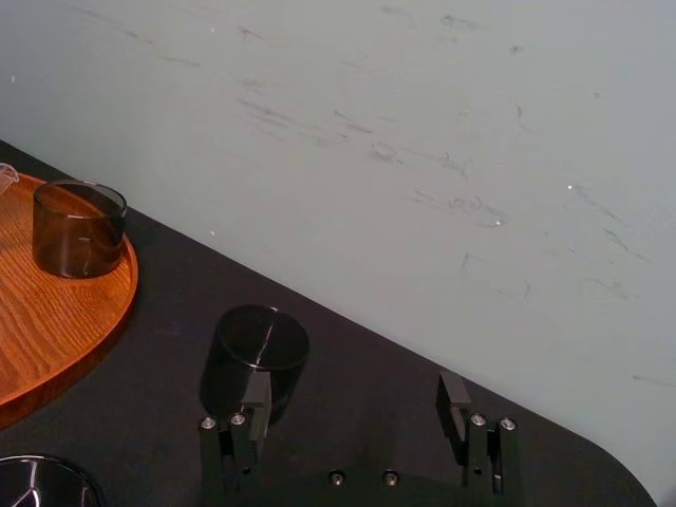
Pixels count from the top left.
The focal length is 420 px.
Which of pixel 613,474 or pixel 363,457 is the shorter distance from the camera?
Pixel 363,457
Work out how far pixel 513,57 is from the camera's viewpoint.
~12.7 inches
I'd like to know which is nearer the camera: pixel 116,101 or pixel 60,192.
Pixel 60,192
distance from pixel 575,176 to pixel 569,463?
~10.0 inches
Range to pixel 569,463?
~14.7 inches
